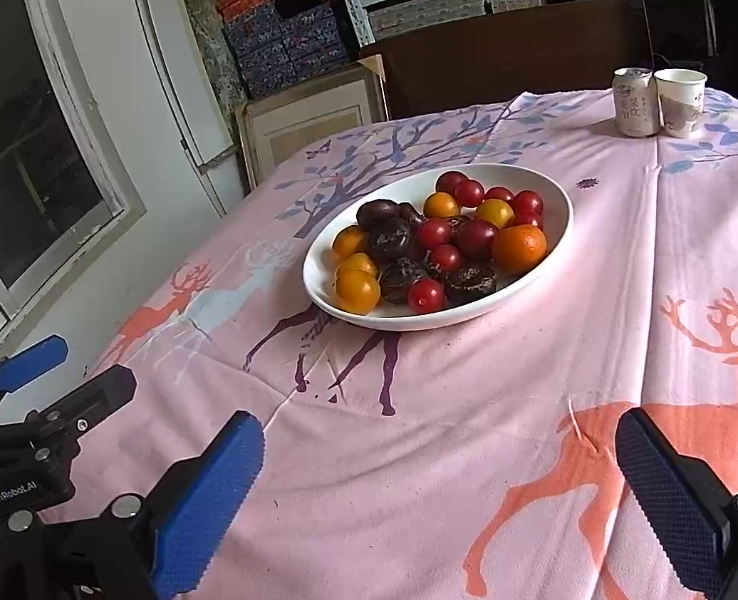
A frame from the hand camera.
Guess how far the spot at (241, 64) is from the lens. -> ~162 cm
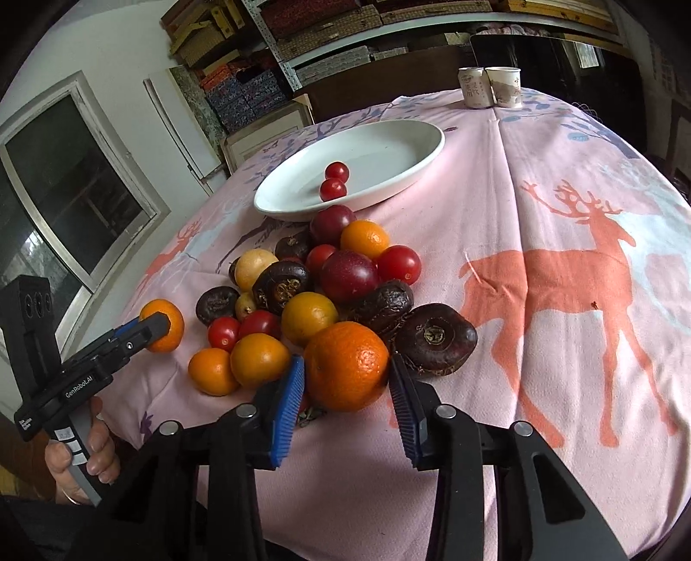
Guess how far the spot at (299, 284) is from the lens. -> ~18 cm
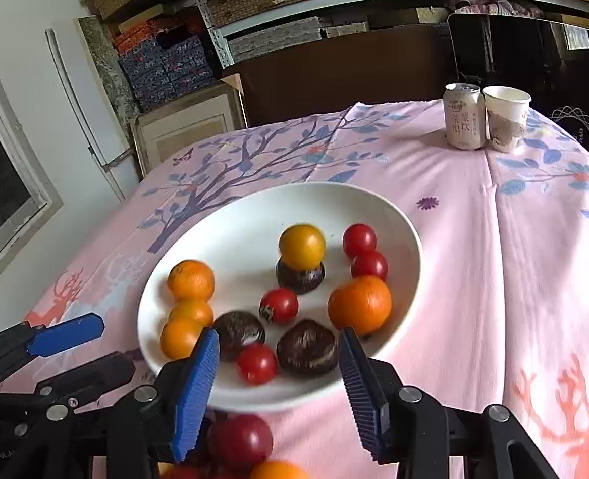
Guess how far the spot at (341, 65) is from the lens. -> ~106 cm
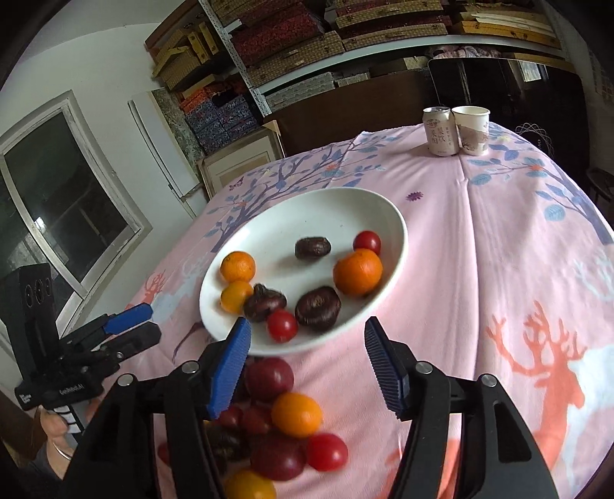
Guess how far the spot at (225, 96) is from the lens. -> ~127 cm
